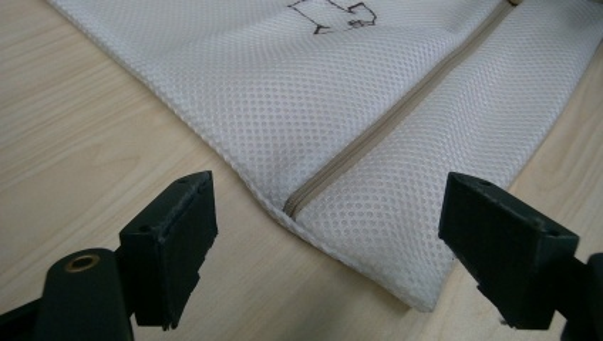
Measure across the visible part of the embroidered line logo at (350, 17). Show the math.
Actual size ≈ 5.5 cm
Opposite edges: (306, 17), (376, 17)
Size in pixels = 376 − 306 = 70 px
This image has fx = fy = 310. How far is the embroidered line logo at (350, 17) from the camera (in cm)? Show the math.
Distance from the camera = focal length × actual size / size in pixels = 310 × 5.5 / 70 = 24.4 cm
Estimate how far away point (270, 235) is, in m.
0.143
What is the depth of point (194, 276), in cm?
7.9
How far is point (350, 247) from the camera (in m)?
0.142
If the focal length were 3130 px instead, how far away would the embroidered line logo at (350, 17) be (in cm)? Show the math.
Distance from the camera = focal length × actual size / size in pixels = 3130 × 5.5 / 70 = 245.9 cm
